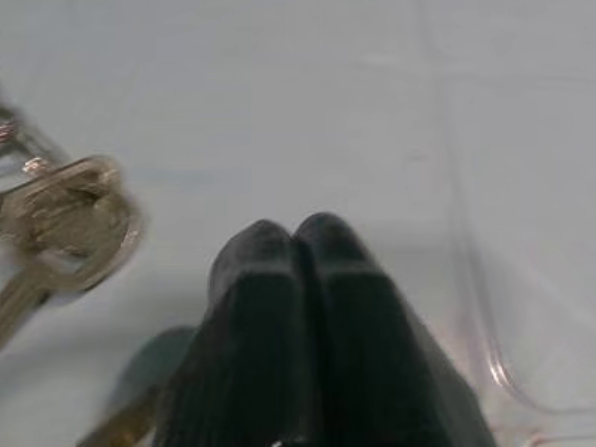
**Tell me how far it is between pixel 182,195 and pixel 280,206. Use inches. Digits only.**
0.9

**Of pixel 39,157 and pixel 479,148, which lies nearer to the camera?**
pixel 39,157

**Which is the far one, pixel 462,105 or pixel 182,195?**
pixel 462,105

